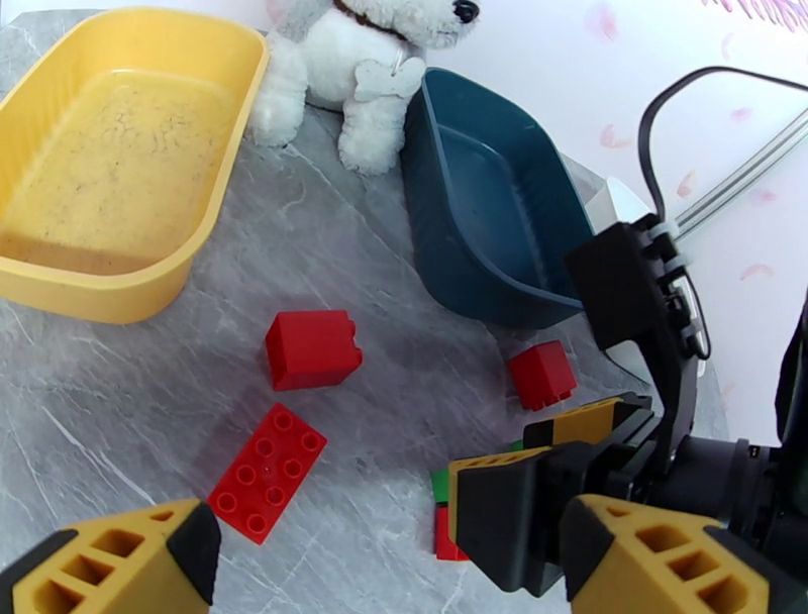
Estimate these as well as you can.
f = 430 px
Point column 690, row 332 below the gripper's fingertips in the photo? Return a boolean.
False
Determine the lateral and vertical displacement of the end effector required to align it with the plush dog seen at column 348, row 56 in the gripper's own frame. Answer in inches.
1.2 in left, then 4.9 in up
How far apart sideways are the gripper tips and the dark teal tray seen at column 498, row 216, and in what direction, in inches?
3.9 in right
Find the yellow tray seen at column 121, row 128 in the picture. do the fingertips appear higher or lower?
Lower
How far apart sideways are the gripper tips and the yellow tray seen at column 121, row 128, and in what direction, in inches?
7.7 in left
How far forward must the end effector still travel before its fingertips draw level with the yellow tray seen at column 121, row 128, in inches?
About 8.3 in
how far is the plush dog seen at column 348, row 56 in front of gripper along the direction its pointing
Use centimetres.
About 23.3 cm
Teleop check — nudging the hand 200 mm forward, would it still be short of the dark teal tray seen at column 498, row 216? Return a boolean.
True
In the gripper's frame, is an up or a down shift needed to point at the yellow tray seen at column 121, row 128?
Up
